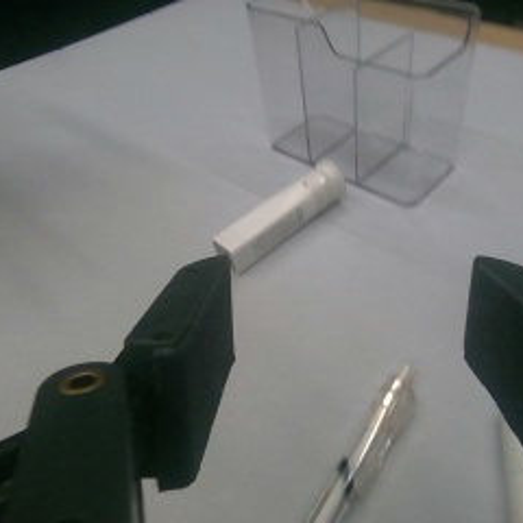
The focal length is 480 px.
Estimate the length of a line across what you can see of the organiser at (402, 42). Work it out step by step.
Real size ~ 13.2 cm
Edge pixels: (264, 102), (465, 102)
Apparent size = 465 - 264 = 201 px
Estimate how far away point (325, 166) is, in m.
0.295
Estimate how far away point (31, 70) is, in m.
0.504
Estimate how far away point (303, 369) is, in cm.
22.5
